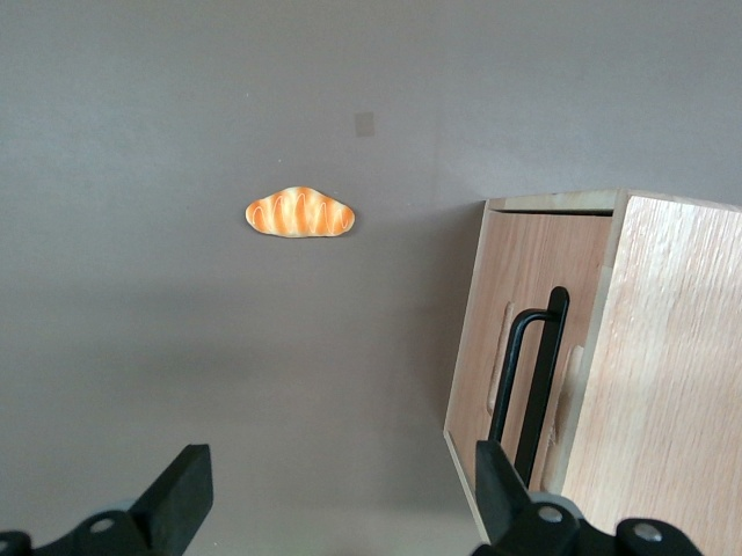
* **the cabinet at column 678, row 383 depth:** 29.8 cm
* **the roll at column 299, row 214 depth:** 56.0 cm
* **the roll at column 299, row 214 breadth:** 6.2 cm
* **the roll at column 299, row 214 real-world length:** 13.7 cm
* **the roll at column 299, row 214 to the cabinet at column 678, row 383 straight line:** 42.4 cm
